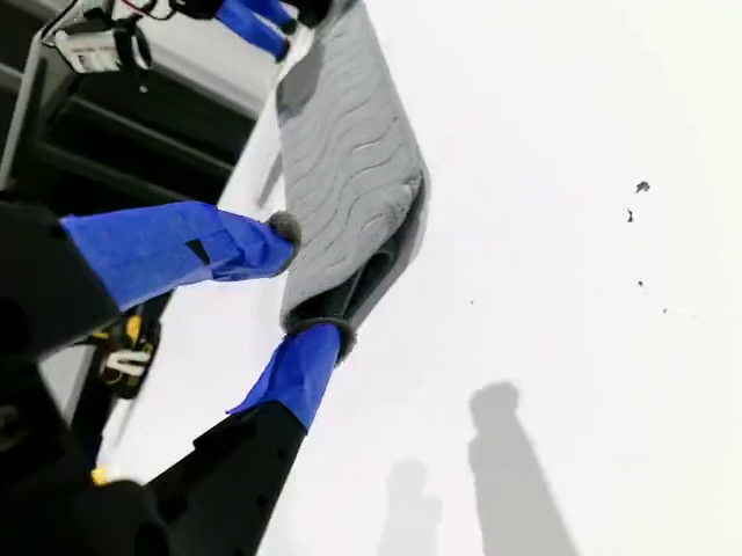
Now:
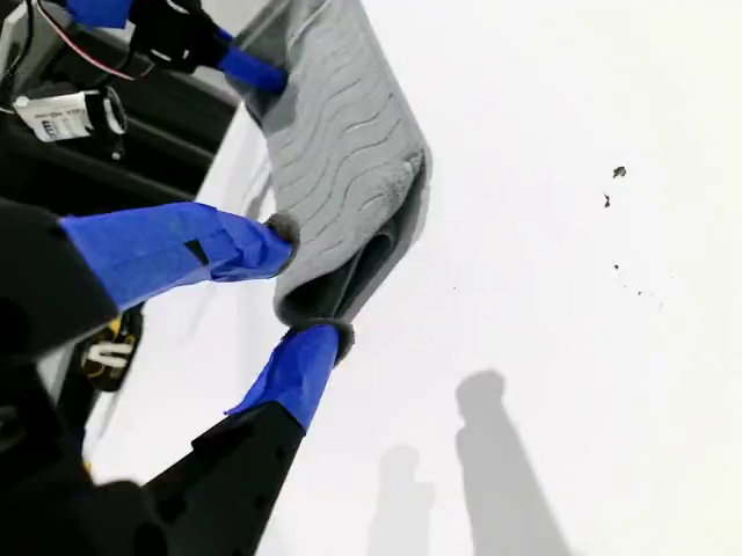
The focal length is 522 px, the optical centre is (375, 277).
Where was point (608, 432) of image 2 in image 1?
[624, 446]
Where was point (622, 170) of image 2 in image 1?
[645, 185]
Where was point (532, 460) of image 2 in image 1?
[546, 473]
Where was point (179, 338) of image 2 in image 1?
[195, 346]
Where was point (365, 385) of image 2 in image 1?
[379, 394]
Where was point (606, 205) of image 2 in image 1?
[629, 220]
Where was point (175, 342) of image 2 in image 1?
[191, 349]
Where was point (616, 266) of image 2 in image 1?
[640, 283]
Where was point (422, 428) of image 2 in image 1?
[435, 438]
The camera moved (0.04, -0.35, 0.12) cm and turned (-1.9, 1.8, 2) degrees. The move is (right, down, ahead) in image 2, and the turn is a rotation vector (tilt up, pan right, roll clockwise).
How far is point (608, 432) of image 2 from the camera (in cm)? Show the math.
In image 1: (624, 446)
Lens distortion: small
Corrected for the turn = (624, 446) rotated by (1.9, -1.8, -2) degrees = (607, 417)
Disparity in y = 417 - 432 = -15 px
Pixels from centre = 417 - 277 = 140 px
Depth = (focal length * move down - pixels from centre * move ahead) / disparity = (522 * (-0.35) - 140 * 0.12) / (-15) = (-182.7 - 16.8) / (-15) = -199.5 / (-15) = 13.3 cm
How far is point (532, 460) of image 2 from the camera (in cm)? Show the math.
In image 1: (546, 473)
Lens distortion: small
Corrected for the turn = (546, 473) rotated by (1.9, -1.8, -2) degrees = (532, 446)
Disparity in y = 446 - 460 = -14 px
Pixels from centre = 446 - 277 = 169 px
Depth = (focal length * move down - pixels from centre * move ahead) / disparity = (522 * (-0.35) - 169 * 0.12) / (-14) = (-182.7 - 20.28) / (-14) = -202.98 / (-14) = 14.5 cm
